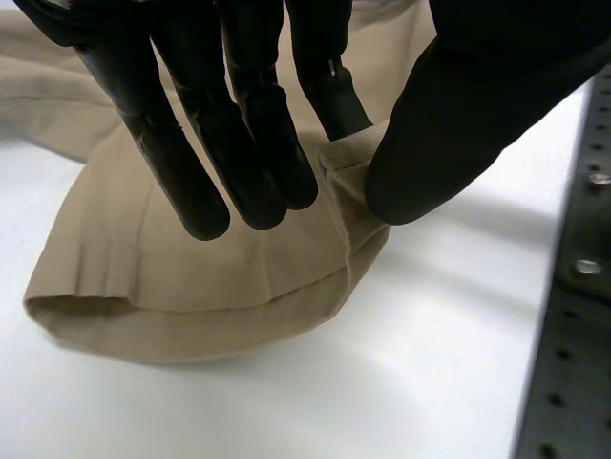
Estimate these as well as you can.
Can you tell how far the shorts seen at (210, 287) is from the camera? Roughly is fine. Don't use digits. Twenty-four centimetres.
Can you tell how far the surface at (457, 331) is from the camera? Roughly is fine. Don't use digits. Twenty-two centimetres.
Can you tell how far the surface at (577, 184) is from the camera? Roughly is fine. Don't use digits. Twenty-six centimetres.
